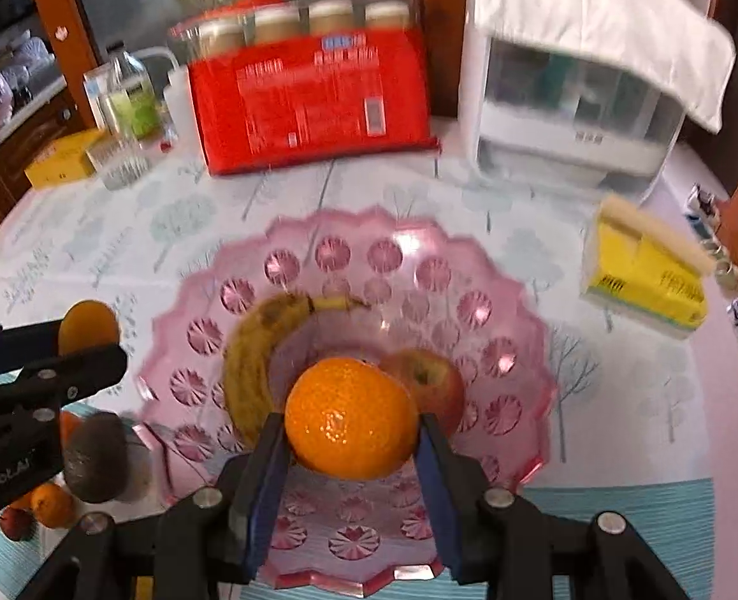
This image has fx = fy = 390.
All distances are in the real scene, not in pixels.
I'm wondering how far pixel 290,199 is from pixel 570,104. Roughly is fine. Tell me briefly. Roughly 328 mm.
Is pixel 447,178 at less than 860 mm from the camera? Yes.
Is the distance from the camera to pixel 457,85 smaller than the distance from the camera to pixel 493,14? No.
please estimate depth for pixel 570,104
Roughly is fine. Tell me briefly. Maybe 328 mm.
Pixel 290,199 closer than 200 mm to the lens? No.
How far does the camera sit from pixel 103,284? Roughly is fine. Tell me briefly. 369 mm or so.
